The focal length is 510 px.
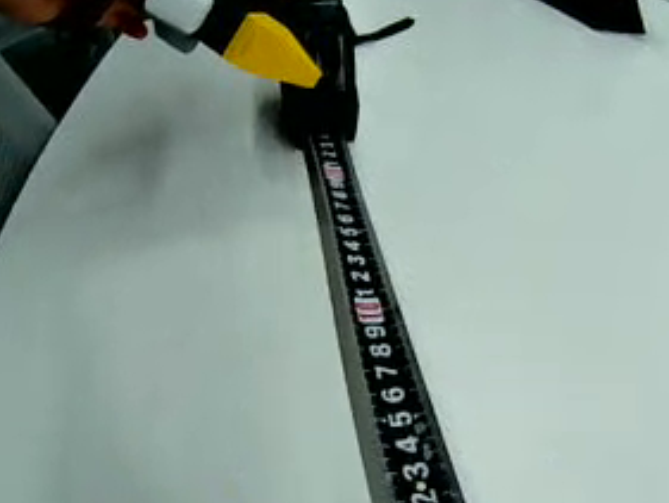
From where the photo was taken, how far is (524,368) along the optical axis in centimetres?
18.4

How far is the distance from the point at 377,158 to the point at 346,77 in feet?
0.17

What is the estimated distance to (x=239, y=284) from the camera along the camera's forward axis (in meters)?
0.23

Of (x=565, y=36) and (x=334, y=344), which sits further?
(x=565, y=36)

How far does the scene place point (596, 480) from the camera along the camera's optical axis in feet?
0.48

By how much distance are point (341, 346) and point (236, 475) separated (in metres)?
0.07

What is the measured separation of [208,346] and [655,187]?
262 mm

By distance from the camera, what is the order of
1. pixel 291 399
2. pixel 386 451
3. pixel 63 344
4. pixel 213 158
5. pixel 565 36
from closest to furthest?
pixel 386 451
pixel 291 399
pixel 63 344
pixel 213 158
pixel 565 36

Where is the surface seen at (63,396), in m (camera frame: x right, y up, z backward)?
(-0.123, -0.061, -0.195)

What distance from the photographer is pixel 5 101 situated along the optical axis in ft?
1.18

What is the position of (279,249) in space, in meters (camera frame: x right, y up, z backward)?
(-0.027, 0.001, -0.246)

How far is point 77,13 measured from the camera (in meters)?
0.26

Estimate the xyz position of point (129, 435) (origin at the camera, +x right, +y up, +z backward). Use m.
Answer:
(-0.084, -0.070, -0.180)

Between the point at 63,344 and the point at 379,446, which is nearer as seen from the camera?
the point at 379,446

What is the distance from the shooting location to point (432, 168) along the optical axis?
28.2cm

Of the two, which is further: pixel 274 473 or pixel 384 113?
pixel 384 113

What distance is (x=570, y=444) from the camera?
158mm

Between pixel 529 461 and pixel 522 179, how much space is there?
0.541 feet

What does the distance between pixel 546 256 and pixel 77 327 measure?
229 millimetres

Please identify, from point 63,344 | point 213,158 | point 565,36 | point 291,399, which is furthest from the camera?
point 565,36

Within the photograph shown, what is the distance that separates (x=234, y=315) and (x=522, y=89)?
0.27 m

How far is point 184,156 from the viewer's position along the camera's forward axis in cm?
32.0

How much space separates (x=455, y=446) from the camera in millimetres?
164
